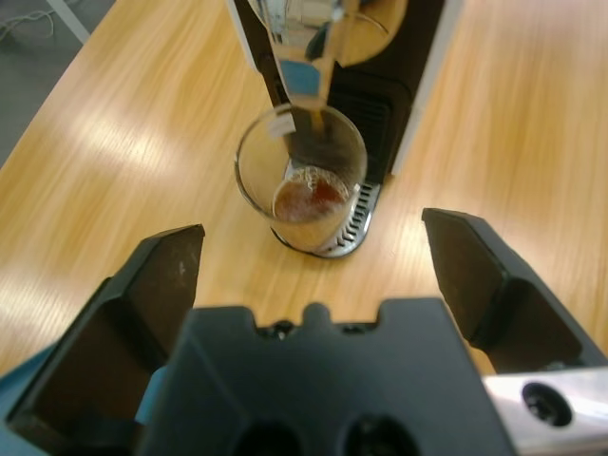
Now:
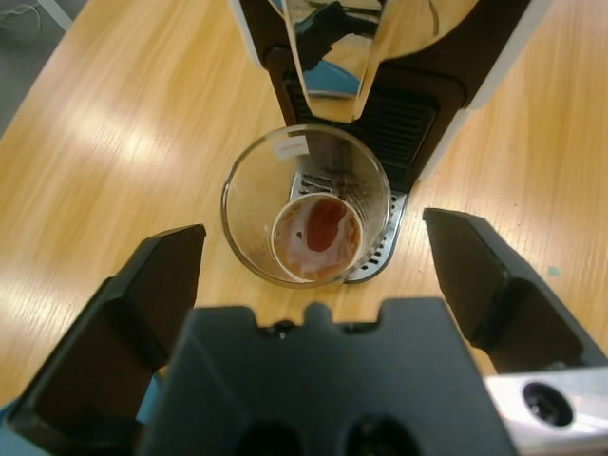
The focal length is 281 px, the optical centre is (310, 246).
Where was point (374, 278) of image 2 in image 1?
[351, 260]
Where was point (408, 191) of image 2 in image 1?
[381, 182]
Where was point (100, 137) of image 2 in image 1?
[115, 135]
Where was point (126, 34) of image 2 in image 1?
[141, 46]
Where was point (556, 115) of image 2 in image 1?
[516, 121]
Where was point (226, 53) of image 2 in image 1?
[229, 64]
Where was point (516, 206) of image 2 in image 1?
[476, 200]
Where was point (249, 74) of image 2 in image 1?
[248, 83]
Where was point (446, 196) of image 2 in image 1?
[416, 190]
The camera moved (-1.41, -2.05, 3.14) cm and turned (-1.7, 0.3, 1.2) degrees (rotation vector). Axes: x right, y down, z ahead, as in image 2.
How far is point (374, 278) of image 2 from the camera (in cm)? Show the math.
In image 1: (351, 260)
Lens distortion: small
With the camera's turn undone = (351, 260) rotated by (1.7, -0.3, -1.2) degrees = (350, 251)
Shift in y = 251 - 278 = -27 px
Pixels from centre = 251 - 246 = 5 px
Depth = (focal length × move down - pixels from centre × move ahead) / shift = (281 × (-2.05) - 5 × 3.14) / (-27) = (-576.05 - 15.7) / (-27) = -591.75 / (-27) = 21.9 cm
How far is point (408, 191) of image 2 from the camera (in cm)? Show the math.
In image 1: (381, 182)
Lens distortion: small
With the camera's turn undone = (381, 182) rotated by (1.7, -0.3, -1.2) degrees = (378, 172)
Shift in x = 378 - 408 = -30 px
Pixels from centre = 378 - 310 = 68 px
Depth = (focal length × move right - pixels from centre × move ahead) / shift = (281 × (-1.41) - 68 × 3.14) / (-30) = (-396.21 - 213.52) / (-30) = -609.73 / (-30) = 20.3 cm
